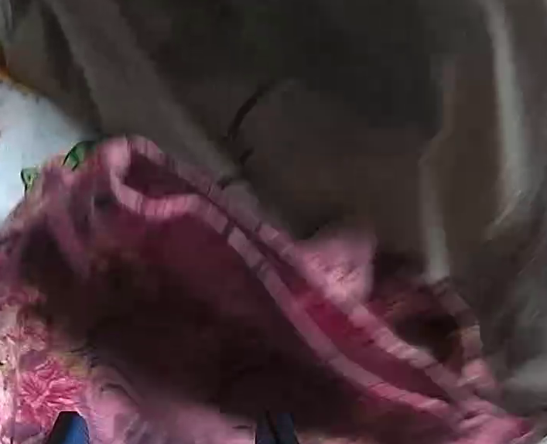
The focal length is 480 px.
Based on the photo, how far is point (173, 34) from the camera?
19.4 centimetres

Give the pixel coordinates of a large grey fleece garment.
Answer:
(350,25)

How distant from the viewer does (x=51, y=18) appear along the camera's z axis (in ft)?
0.592

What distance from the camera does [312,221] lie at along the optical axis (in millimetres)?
230

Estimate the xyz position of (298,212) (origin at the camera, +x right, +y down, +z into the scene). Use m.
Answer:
(0.012, -0.005, 0.227)

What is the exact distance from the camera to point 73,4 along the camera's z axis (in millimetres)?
184

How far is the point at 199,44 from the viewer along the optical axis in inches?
7.75

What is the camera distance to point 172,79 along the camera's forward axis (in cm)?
19.8

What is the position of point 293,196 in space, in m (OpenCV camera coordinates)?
(0.010, -0.012, 0.225)

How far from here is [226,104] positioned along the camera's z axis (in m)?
0.205

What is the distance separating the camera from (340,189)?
0.227m
